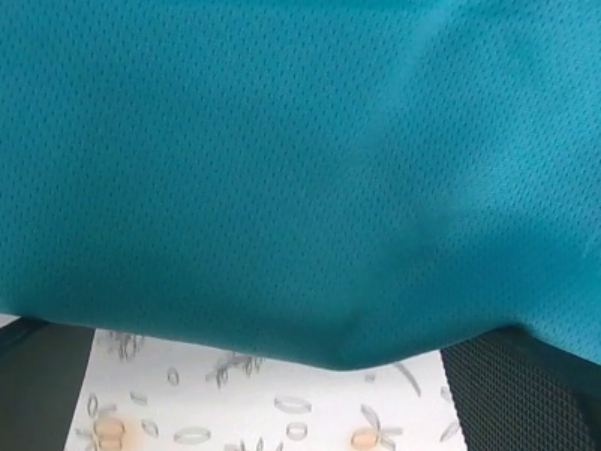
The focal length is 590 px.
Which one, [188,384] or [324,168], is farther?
[188,384]

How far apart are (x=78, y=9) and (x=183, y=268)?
5.5 cm

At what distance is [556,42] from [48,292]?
0.385 feet

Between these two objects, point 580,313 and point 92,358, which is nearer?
point 580,313

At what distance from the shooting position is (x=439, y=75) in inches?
4.70

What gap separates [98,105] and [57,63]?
0.011 meters

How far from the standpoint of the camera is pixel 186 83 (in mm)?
115

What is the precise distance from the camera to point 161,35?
0.112 meters

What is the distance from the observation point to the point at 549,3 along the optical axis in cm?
11.8

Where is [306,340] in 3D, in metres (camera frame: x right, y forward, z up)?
(0.001, 0.130, -0.026)

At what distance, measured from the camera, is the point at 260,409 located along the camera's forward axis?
172 mm

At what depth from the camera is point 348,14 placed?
114mm

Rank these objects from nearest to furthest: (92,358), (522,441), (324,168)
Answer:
(522,441) → (324,168) → (92,358)

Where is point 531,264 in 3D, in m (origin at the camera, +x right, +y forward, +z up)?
(0.049, 0.127, -0.008)

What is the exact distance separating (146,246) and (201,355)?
49mm

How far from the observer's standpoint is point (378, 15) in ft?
0.377

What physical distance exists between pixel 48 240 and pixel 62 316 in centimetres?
1.7

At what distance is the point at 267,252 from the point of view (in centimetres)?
12.5

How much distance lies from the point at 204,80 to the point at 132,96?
0.048 ft

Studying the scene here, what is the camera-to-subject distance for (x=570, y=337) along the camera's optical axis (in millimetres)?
130

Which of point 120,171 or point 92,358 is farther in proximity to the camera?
point 92,358

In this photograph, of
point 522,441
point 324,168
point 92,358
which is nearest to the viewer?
point 522,441

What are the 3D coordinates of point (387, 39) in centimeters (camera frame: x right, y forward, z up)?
(1.7, 11.6, 3.6)
